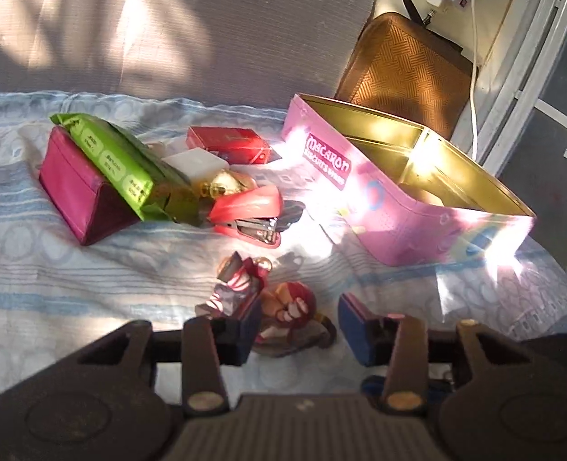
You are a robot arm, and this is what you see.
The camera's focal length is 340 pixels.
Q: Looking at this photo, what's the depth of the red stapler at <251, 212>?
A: 25.5 centimetres
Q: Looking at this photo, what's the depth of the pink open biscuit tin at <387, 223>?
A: 29.7 centimetres
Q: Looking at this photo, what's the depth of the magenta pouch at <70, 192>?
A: 20.8 centimetres
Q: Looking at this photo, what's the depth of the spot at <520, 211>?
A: 42.6 centimetres
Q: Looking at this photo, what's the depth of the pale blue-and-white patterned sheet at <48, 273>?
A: 17.9 centimetres
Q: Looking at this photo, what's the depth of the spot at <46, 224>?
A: 20.2 centimetres
